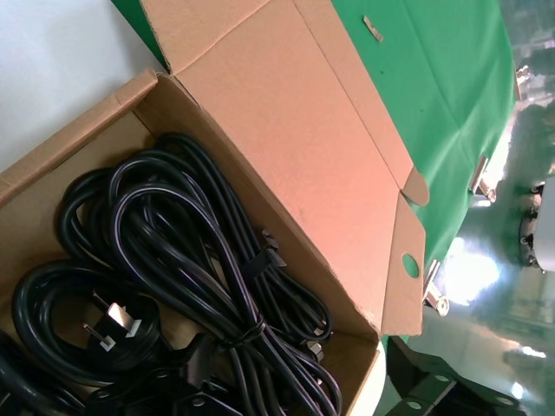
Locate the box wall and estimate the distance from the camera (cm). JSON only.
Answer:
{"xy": [52, 165], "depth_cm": 15.0}

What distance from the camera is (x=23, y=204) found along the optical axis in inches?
6.67

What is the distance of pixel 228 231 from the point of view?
0.21m

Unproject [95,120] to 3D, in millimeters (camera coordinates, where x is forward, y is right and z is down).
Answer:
(146, -79, -39)

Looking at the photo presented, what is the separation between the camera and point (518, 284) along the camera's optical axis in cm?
291.5

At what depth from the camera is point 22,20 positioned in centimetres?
16.9

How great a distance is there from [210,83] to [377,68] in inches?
9.53

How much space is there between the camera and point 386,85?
1.227 ft

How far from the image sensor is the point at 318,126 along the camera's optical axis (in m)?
0.27

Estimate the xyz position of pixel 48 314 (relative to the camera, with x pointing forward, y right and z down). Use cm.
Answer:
(15.1, -10.3, 4.7)

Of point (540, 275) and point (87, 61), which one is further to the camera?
point (540, 275)

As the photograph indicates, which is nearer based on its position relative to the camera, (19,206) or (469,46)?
(19,206)

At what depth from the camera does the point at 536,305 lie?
3.13m

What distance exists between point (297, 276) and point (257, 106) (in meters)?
0.12

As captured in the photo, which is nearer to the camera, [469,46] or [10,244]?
[10,244]

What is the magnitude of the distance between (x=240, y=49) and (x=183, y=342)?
0.19m

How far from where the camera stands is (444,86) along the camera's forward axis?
17.98 inches

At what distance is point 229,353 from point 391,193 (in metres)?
0.23
